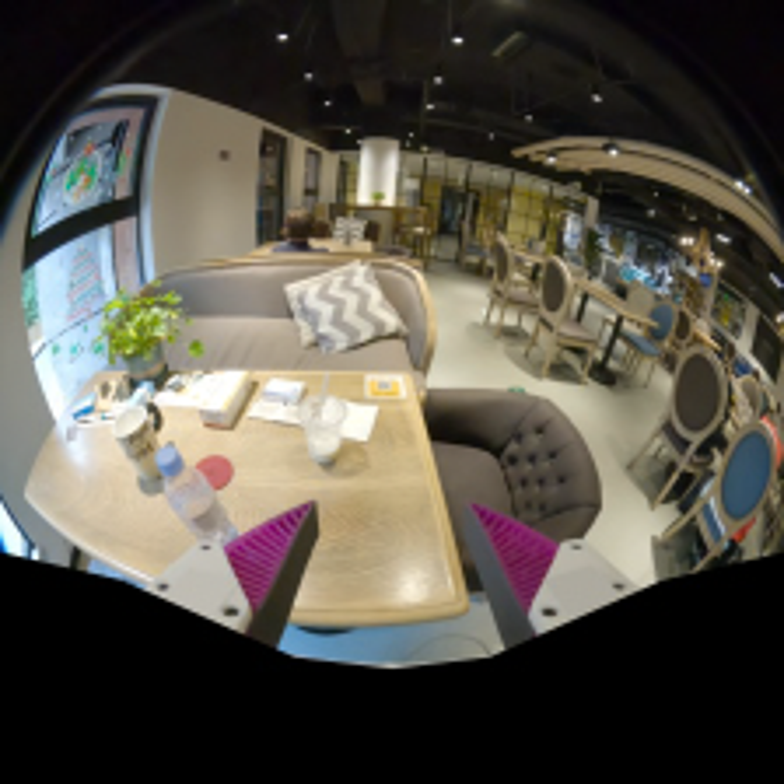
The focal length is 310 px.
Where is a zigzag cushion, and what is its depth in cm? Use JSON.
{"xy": [344, 309], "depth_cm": 136.1}
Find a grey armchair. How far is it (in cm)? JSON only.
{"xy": [519, 449], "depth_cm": 88.6}
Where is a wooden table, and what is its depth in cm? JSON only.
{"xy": [351, 509], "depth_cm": 48.5}
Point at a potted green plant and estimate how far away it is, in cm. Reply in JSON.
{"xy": [141, 337], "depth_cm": 60.0}
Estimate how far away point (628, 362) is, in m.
2.860
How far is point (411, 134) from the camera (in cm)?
380.9
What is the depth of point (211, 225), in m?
2.143
